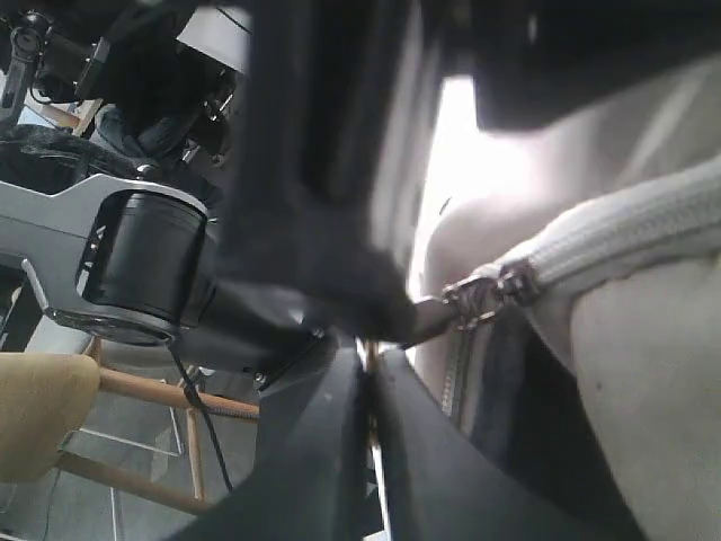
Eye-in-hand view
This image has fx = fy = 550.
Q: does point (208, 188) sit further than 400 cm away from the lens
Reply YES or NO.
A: NO
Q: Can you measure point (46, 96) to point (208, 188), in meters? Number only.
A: 1.389
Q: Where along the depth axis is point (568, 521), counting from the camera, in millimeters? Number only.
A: 60
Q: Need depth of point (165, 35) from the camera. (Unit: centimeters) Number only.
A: 136.7
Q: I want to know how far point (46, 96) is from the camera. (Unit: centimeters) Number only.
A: 134.4
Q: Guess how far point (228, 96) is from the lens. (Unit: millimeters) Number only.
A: 2693
